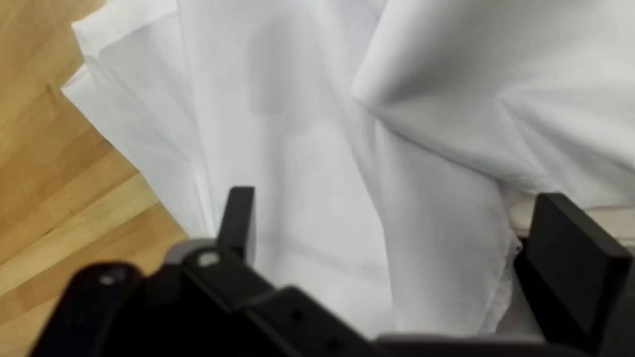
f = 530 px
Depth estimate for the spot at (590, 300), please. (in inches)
5.3
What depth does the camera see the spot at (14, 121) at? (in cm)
45.0
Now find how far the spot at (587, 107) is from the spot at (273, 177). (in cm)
11.6
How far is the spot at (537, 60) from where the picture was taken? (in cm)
16.5
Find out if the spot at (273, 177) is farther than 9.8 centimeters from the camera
yes
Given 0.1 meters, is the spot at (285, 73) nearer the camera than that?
no
